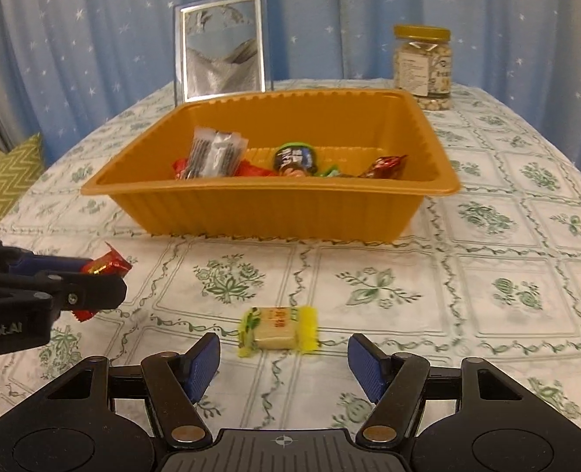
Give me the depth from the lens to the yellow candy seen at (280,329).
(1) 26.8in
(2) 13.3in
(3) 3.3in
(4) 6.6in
4
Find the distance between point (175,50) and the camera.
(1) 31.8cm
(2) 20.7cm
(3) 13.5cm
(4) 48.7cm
4
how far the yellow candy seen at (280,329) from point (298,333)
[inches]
0.4in
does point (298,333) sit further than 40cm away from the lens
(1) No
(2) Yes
1
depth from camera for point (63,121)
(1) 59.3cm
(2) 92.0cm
2
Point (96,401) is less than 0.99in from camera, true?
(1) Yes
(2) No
2
